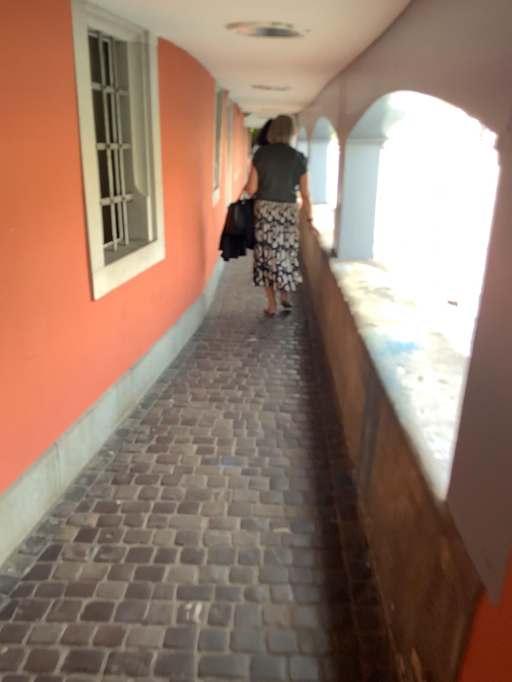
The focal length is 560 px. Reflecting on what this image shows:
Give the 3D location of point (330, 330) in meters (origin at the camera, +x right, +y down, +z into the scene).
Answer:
(0.44, -0.02, 3.29)

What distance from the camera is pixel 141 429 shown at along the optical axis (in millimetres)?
2941

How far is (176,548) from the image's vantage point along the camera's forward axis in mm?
2115

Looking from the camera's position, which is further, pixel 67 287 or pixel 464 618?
pixel 67 287

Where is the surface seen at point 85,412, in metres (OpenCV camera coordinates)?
(-0.78, 0.36, 2.58)

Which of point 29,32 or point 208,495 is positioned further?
point 208,495

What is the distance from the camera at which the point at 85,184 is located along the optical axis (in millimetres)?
2439

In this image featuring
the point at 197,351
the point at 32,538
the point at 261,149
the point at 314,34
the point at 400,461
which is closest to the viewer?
the point at 400,461

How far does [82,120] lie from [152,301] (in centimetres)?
118

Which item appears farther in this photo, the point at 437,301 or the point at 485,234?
the point at 437,301

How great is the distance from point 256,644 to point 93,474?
3.76ft

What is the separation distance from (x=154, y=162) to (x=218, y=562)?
2.20 meters

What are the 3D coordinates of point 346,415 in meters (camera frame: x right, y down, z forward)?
(0.48, 0.43, 2.93)

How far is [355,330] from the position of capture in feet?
9.84

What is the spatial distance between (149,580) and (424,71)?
1949mm

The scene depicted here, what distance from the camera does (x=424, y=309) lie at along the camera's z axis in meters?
3.05

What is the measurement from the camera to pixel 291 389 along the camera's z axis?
3480 mm

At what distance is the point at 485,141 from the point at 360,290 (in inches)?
48.2

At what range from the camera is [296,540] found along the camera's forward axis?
217 cm

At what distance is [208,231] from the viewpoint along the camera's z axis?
15.0 feet

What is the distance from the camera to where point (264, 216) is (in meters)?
4.58

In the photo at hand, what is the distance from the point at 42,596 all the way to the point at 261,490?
0.97 meters

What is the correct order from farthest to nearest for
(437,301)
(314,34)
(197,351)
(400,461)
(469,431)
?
(197,351) > (437,301) > (314,34) > (400,461) > (469,431)
